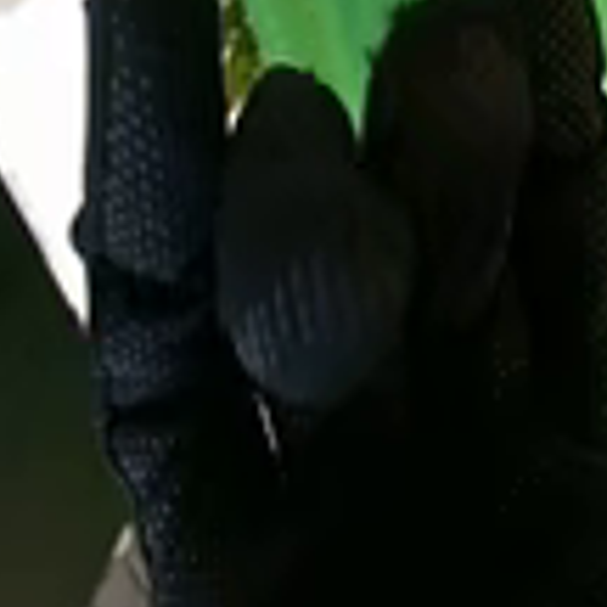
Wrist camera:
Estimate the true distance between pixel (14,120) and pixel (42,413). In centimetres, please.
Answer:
336.4 centimetres
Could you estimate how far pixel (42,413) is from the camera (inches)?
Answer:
31.4 inches
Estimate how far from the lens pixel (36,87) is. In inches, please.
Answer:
145.3 inches
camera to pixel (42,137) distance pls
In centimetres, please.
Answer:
379.8 centimetres
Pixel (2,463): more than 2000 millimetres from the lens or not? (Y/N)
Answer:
N
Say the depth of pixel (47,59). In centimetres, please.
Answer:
359.6 centimetres
